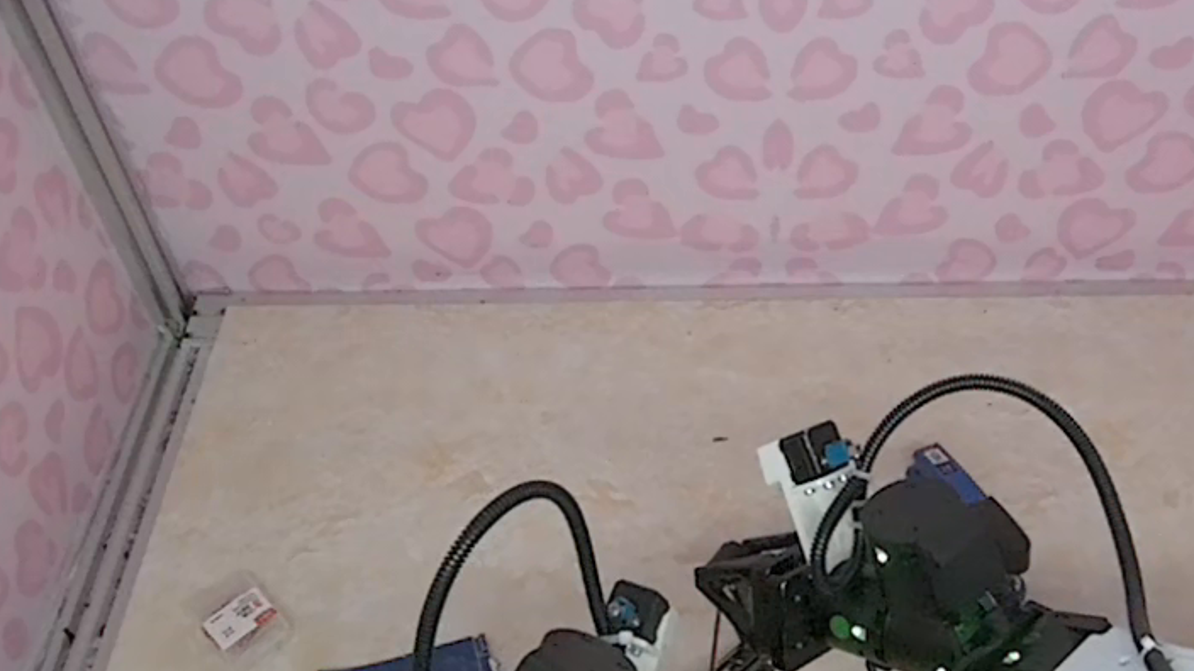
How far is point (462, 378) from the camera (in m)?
1.17
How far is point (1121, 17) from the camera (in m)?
1.05
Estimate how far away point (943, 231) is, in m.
1.21
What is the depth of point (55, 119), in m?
1.06
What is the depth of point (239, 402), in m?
1.17
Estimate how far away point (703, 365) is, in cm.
117.7
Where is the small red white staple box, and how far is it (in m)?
(245, 615), 0.972 m
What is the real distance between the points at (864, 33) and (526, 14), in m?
0.28
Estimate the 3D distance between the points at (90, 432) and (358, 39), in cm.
42.6
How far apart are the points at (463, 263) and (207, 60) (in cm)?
29.3
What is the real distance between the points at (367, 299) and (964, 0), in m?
0.63
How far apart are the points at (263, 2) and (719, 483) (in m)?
0.54
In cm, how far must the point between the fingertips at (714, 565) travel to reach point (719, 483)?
22.2
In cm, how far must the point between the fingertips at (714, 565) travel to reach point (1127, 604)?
29.9
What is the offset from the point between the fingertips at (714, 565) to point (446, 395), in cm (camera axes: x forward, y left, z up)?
29.1, 24.5, 11.8
